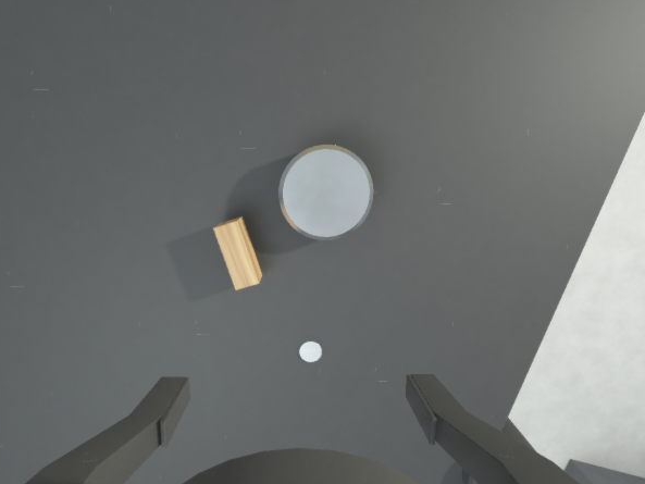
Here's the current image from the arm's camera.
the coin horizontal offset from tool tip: right 1.5 cm
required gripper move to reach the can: right 2.6 cm, up 7.3 cm, forward 20.8 cm
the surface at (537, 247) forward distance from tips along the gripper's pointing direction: 24.1 cm
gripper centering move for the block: left 5.4 cm, up 1.8 cm
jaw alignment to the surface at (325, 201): right 2.6 cm, up 6.5 cm
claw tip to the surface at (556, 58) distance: 38.2 cm
